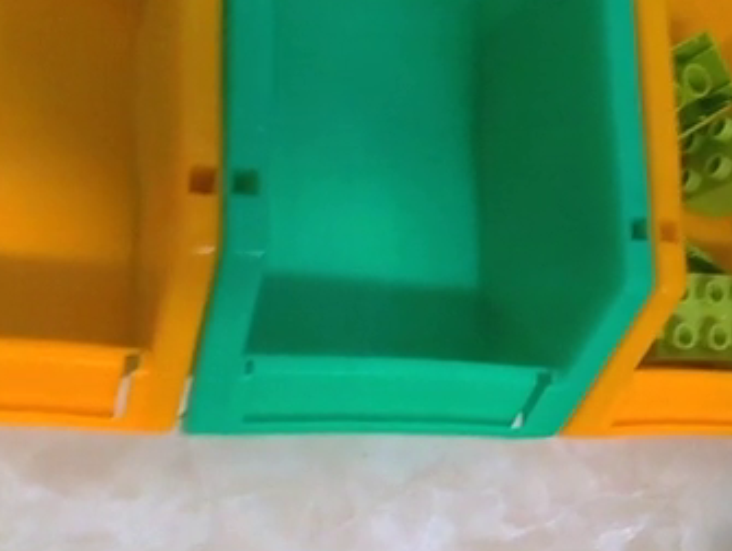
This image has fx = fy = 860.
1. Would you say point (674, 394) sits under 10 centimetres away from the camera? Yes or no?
no
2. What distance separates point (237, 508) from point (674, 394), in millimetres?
149 millimetres
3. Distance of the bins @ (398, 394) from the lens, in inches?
Depth: 9.9 inches.
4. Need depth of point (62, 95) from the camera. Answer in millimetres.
Point (62, 95) sits about 272 millimetres away.
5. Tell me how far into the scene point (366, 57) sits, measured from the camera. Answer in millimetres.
315 millimetres from the camera.
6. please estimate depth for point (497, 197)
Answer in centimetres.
Its depth is about 30.8 centimetres.
